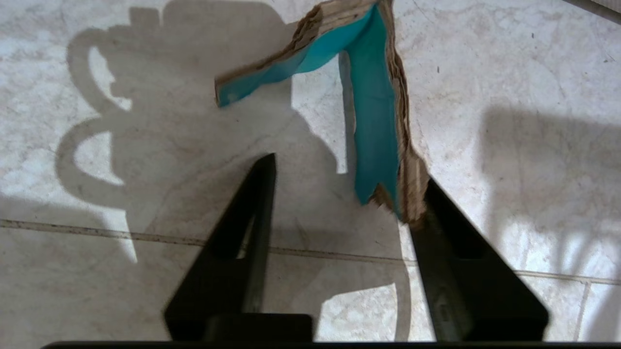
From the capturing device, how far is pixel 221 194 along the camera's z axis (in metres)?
0.125

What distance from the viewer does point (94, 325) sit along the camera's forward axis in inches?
4.43

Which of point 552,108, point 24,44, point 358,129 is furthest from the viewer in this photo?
point 552,108

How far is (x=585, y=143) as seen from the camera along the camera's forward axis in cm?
20.0

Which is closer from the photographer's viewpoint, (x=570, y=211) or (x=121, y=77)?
(x=121, y=77)

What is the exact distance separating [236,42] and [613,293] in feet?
0.990

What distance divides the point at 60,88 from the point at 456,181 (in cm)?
17.4

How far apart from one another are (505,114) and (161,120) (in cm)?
17.3

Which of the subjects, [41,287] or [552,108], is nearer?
[41,287]

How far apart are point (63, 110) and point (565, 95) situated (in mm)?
254

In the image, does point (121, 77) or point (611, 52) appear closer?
point (121, 77)

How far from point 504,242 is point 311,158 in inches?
5.14

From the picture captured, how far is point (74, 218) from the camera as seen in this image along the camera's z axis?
10.8 centimetres

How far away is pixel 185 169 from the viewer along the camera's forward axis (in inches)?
4.67

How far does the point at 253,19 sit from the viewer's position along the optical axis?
122 millimetres

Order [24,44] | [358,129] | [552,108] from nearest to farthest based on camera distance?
[24,44] < [358,129] < [552,108]

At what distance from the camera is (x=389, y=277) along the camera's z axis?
0.156 meters

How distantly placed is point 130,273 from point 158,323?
0.023 meters

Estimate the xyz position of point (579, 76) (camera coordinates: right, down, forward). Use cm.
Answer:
(16.6, -6.2, 19.2)

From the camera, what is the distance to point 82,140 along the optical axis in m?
0.106

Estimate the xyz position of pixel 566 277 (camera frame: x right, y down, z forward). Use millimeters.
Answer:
(170, 66, 206)

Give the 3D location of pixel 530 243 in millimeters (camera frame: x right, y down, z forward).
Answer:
(135, 40, 190)

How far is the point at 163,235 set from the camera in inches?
4.66
